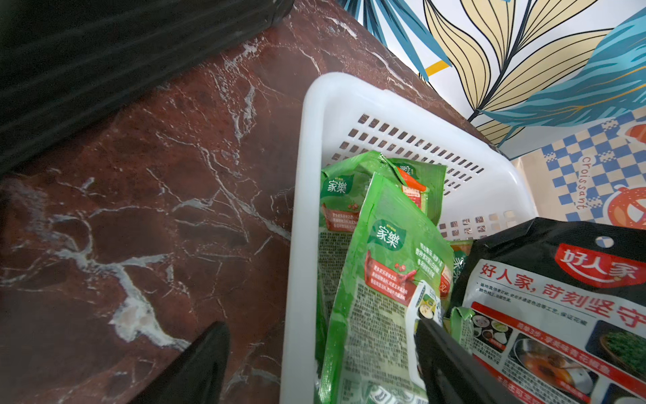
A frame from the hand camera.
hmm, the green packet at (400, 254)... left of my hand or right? From what I can see, right.
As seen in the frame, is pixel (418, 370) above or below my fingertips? In the frame, pixel (418, 370) is below the fingertips.
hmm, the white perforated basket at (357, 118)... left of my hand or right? From what I can see, right.
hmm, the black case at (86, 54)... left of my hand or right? From what I can see, left.
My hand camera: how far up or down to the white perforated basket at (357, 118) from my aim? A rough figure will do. 0.06 m up in the wrist view.
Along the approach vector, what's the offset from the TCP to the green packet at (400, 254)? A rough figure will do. 0.06 m along the approach axis.
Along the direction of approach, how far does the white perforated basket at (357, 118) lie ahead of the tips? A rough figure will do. About 0.12 m.
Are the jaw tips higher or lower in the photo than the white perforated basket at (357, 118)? The jaw tips are lower in the photo.
